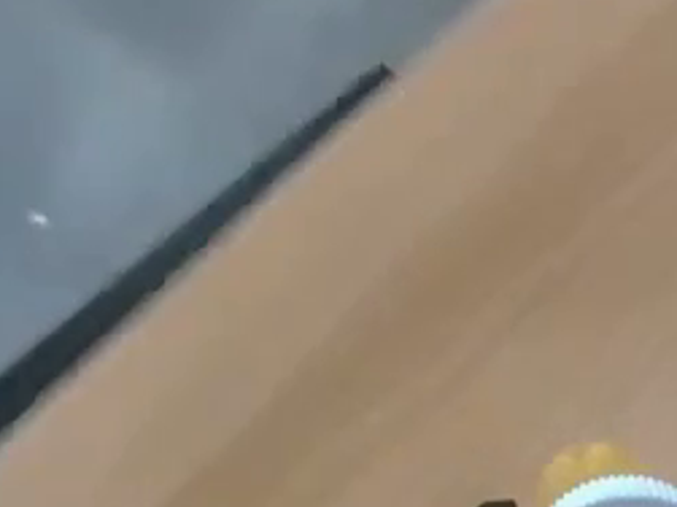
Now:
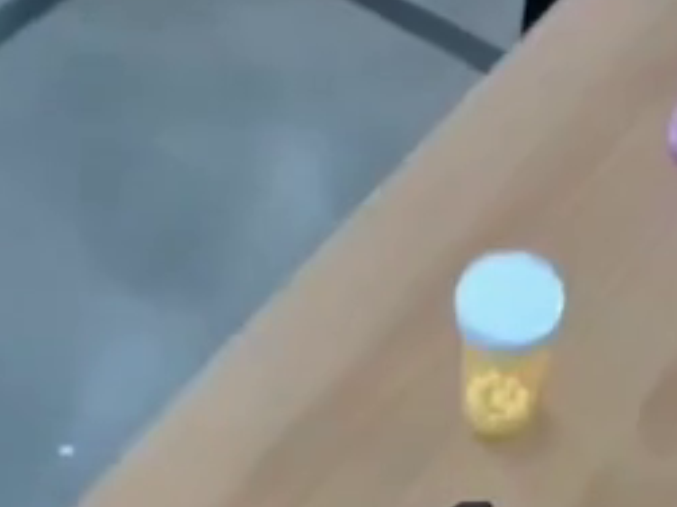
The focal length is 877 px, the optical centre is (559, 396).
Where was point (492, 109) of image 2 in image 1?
[523, 13]
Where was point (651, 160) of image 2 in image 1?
out of view
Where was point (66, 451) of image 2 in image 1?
[36, 222]
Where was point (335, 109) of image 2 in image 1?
out of view
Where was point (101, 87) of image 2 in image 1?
out of view
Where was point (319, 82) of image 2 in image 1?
out of view
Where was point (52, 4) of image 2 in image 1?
out of view
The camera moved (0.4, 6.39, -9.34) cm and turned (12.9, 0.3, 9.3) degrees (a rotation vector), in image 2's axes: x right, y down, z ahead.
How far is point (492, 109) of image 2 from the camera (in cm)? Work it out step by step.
In image 1: (523, 13)
Lens distortion: small
With the camera's turn undone = (523, 13) rotated by (-12.9, -0.3, -9.3) degrees = (479, 240)
Disparity in y = 240 − 109 = 131 px
Pixels from centre = 240 − 396 = -156 px
Depth = (focal length × move down − pixels from centre × move ahead) ÷ disparity = (877 × 6.39 − (-156) × (-9.34)) ÷ 131 = (5604.03 − 1457.04) ÷ 131 = 4146.99 ÷ 131 = 31.7 cm
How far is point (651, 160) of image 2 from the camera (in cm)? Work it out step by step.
In image 1: out of view, so can't triangulate
Depth by eye ≈ 30.6 cm
